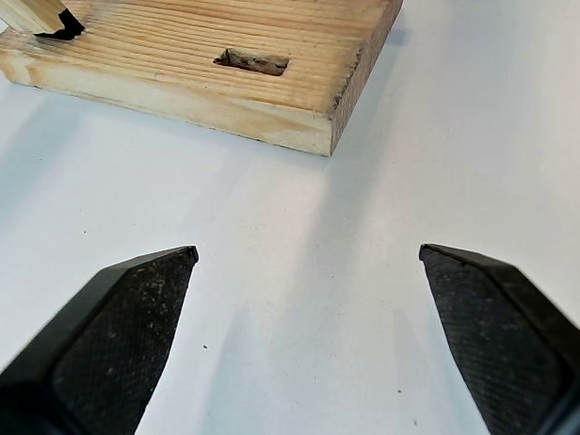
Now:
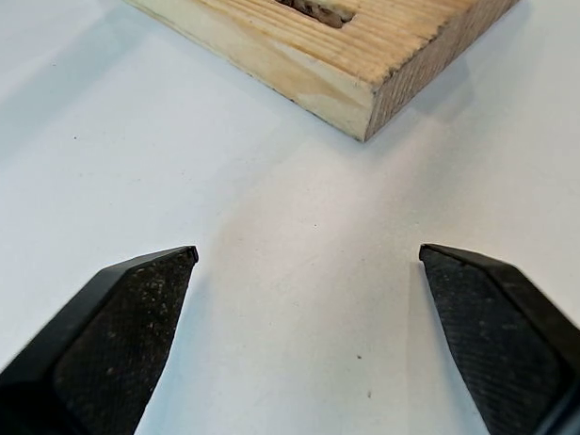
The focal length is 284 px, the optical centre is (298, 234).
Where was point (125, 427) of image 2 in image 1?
on the gripper
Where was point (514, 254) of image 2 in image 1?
hidden
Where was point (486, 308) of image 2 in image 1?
on the gripper
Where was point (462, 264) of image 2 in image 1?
on the gripper
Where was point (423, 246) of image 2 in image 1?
on the gripper
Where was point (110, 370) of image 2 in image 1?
on the gripper
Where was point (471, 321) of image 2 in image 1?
on the gripper
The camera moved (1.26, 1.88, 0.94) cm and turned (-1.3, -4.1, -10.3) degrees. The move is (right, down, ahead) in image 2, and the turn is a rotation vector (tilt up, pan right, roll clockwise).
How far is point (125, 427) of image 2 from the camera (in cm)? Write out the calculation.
Same point in image 1: it moves with the camera, so can't triangulate
Estimated depth ≈ 6.2 cm
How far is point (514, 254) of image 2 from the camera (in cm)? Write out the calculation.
Same point in image 1: hidden, so can't triangulate
Estimated depth ≈ 10.2 cm
